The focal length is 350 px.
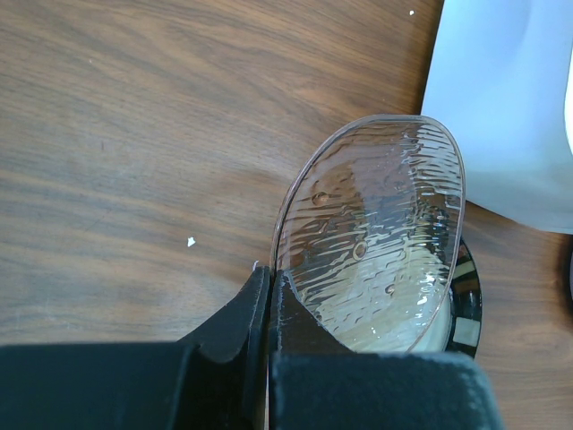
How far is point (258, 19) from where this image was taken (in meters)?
0.295

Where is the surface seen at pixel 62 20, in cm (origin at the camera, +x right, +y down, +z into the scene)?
(-15.9, -13.6, 23.8)

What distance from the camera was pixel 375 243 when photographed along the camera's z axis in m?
0.180

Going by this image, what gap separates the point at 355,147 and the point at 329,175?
0.018 metres

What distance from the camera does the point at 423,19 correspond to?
36.8 centimetres

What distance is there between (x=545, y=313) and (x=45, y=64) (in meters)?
0.585

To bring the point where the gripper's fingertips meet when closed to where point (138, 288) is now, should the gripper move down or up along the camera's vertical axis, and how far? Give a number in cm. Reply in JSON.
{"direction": "down", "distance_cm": 2.7}

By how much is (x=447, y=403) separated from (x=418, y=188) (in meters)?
0.172

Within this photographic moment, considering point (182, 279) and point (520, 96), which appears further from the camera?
point (182, 279)

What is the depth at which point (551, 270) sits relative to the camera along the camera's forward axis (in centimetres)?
45.2

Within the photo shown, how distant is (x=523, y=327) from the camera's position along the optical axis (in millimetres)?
429

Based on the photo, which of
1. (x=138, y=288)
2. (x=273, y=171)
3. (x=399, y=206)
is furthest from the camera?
(x=273, y=171)

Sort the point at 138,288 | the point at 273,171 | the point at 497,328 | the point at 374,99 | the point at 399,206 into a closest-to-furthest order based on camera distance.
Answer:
the point at 399,206
the point at 138,288
the point at 273,171
the point at 374,99
the point at 497,328

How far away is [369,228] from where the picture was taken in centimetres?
17.6

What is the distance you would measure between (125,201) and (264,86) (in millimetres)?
146

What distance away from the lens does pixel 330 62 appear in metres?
0.323

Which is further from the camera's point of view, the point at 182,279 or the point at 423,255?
the point at 182,279

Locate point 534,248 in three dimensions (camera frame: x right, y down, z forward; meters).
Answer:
(0.307, 0.039, 0.438)

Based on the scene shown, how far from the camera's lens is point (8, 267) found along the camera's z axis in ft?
0.737

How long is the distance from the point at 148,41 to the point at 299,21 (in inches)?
5.22

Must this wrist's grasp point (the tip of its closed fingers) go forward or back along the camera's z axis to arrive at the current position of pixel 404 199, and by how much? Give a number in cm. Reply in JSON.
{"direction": "forward", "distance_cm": 3.9}

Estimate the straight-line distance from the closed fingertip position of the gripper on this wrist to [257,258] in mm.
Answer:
146

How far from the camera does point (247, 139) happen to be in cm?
29.0

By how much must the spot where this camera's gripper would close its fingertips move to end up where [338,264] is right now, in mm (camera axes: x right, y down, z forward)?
(30, -2, 18)

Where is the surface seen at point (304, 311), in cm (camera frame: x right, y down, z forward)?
(0.3, 2.6, 9.7)

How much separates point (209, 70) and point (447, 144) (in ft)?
0.630

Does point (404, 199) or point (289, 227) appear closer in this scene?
point (289, 227)
